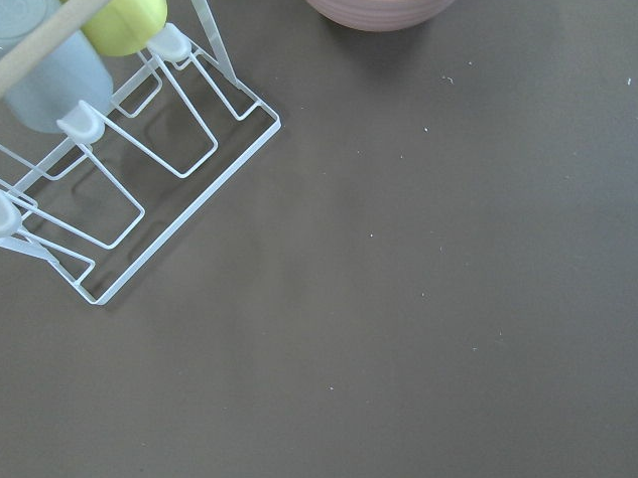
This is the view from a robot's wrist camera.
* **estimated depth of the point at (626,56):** 17 inches.
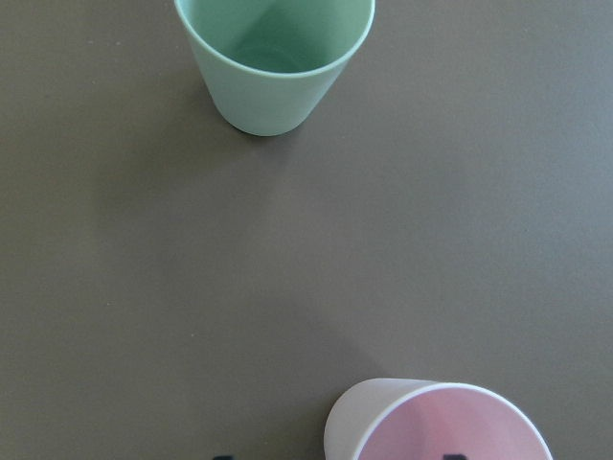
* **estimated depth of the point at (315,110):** 10 inches.
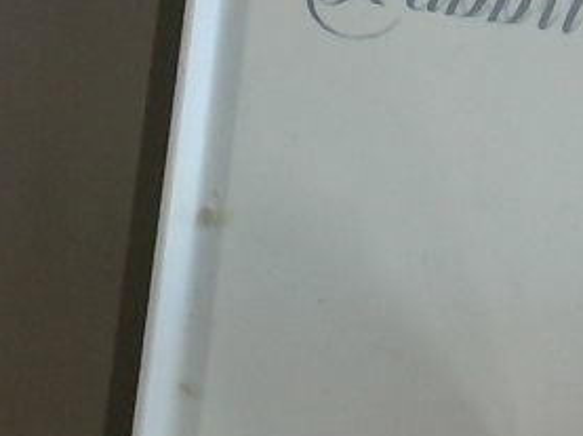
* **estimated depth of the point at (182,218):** 9 inches.
